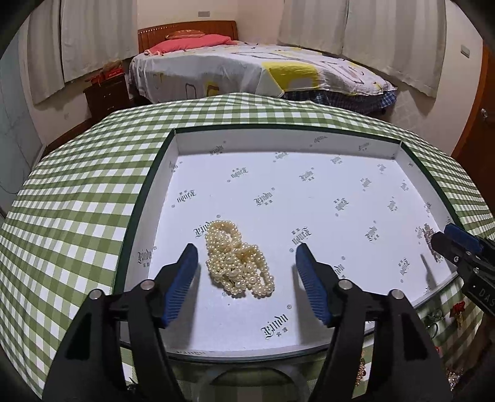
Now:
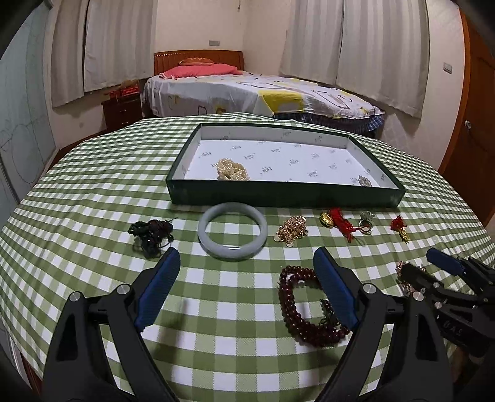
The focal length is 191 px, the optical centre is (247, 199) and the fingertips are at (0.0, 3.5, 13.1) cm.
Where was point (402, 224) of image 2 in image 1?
[462, 308]
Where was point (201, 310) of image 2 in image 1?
out of view
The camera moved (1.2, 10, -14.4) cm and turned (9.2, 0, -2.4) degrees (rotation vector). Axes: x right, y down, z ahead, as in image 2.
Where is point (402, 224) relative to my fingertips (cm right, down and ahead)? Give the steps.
In image 1: (462, 308)
Lens distortion: too large to triangulate
Depth by eye ~ 19.0 cm
Right of the camera ~ 20.6 cm
Down from the camera ~ 3.2 cm
From the fingertips = (right, down, depth) - fingertips = (20.6, 3.2, 19.0) - (0.0, 3.5, 13.1) = (20.6, -0.3, 5.9) cm
Is that point where the fingertips would close? no
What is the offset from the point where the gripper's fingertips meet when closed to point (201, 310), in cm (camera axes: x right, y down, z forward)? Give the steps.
In image 1: out of view, so can't triangulate
Depth by eye ~ 12.4 cm
Right of the camera ~ -3.5 cm
Down from the camera ~ 8.3 cm
From the fingertips = (right, down, depth) - fingertips = (-3.5, 8.3, 12.4) - (0.0, 3.5, 13.1) = (-3.5, 4.8, -0.7) cm
Is that point where the fingertips would close? no
